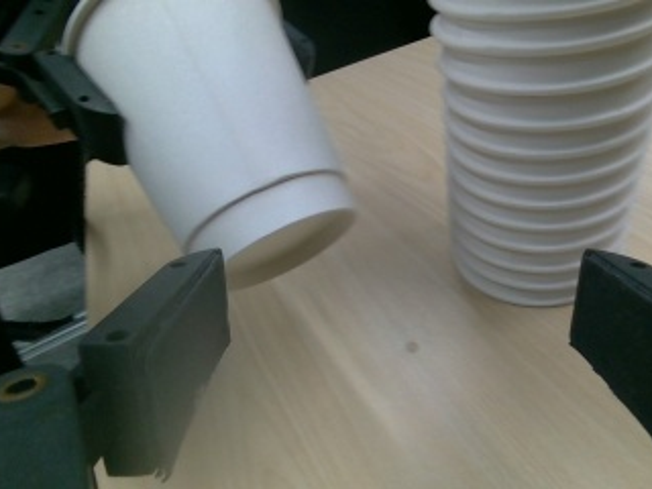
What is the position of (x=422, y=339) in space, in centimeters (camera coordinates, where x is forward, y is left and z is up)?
(21.1, -4.7, -4.6)

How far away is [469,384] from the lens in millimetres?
187

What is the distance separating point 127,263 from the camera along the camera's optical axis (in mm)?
326

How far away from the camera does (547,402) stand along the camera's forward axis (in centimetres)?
17.2

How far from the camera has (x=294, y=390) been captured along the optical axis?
0.207 meters

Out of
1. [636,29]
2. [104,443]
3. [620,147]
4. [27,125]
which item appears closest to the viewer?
[104,443]

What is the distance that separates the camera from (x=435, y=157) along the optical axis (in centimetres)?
33.9

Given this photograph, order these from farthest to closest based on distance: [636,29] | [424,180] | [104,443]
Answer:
1. [424,180]
2. [636,29]
3. [104,443]

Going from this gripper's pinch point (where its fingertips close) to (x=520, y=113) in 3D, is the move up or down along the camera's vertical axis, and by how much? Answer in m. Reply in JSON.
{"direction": "up", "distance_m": 0.054}

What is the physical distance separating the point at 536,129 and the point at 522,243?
5.4cm

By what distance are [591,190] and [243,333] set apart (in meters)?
0.182

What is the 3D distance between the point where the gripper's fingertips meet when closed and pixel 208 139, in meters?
0.071

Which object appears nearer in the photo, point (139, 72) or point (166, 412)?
point (166, 412)

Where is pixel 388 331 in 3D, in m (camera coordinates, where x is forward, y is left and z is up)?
(0.220, -0.031, -0.043)

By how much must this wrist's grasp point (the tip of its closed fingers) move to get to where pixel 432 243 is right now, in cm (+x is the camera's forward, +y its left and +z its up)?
(15.2, -4.7, 0.7)

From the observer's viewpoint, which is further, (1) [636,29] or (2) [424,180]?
(2) [424,180]

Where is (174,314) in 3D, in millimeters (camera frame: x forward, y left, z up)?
(74, 24, -11)

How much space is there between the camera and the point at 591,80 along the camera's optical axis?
14.0 cm

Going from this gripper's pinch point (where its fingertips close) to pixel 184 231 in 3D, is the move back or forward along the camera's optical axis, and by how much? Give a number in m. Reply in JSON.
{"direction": "forward", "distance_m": 0.035}

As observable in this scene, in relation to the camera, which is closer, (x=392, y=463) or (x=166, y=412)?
(x=166, y=412)

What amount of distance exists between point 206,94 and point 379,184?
0.204m

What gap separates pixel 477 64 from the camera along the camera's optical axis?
0.506 ft

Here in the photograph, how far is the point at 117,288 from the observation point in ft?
1.004

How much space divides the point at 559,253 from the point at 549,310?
3.4cm

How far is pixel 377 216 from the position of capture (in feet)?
0.974

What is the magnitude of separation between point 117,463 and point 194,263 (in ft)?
0.118

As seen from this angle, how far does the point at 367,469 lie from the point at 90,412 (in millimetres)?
135
